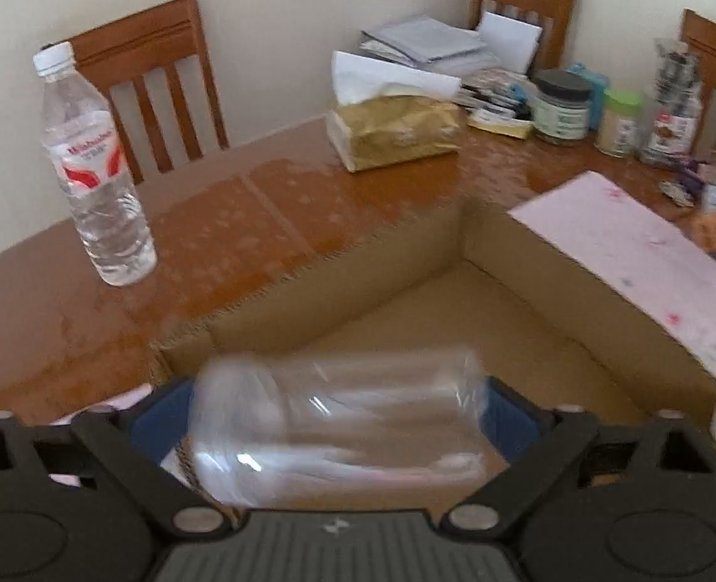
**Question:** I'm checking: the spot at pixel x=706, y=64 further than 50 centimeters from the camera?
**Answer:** Yes.

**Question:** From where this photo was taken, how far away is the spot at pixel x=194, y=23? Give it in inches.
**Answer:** Around 36 inches.

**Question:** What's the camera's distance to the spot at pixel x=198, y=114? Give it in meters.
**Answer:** The camera is 1.07 meters from the spot at pixel x=198, y=114.

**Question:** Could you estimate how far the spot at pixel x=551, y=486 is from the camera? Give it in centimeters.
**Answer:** Depth: 7 centimeters.

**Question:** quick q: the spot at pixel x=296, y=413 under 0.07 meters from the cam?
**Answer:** No.

